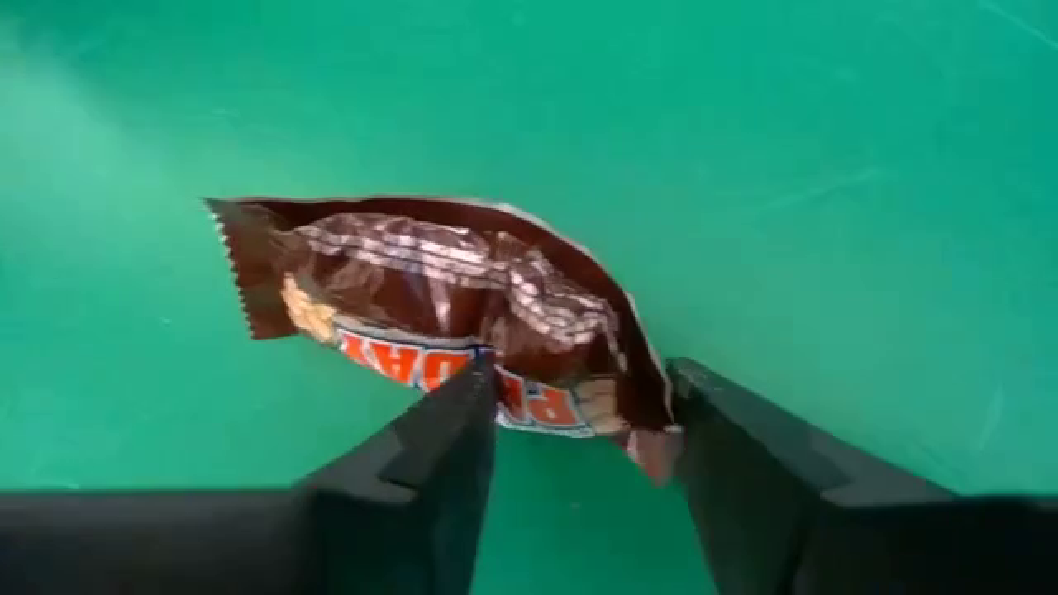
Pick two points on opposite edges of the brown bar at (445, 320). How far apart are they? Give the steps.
Real size ≈ 3.8 cm
Edge pixels: (421, 389), (487, 206)
Size in the image = sqrt((487 - 421)^2 + (389 - 206)^2) = 195 px
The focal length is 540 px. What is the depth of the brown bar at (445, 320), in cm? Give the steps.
Depth = focal length * real size / size in the image = 540 * 3.8 / 195 = 10.5 cm
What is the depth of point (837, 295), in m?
0.11
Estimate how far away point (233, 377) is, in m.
0.13
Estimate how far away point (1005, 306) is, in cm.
10.3
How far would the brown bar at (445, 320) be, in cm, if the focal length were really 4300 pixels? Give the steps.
Depth = focal length * real size / size in the image = 4300 * 3.8 / 195 = 83.8 cm
